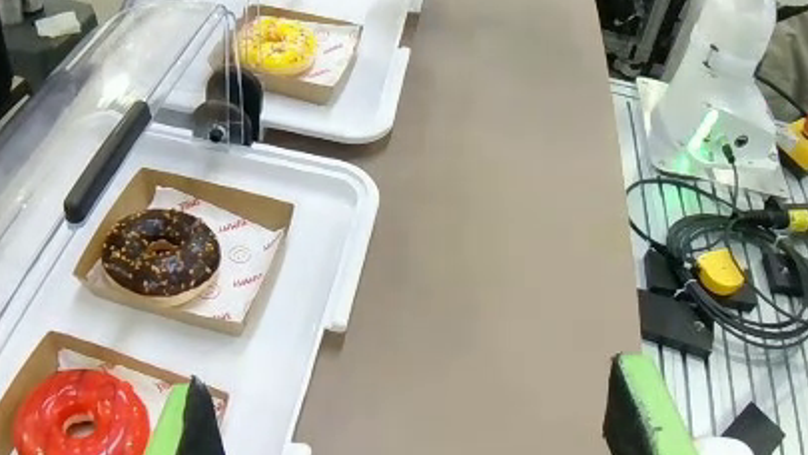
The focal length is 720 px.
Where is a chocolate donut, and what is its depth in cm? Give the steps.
Location: (160, 254)
Edge pixels: (108, 236), (216, 272)
Apparent size = sqrt((216 - 108)**2 + (272 - 236)**2) = 114 px
True size ~ 9.0 cm
Distance from the camera = focal length * true size / apparent size = 720 * 9.0 / 114 = 56.8 cm
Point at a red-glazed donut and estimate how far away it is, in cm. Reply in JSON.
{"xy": [66, 454], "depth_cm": 40.6}
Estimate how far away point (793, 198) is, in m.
0.954
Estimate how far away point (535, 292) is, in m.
0.598
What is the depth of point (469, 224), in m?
0.652
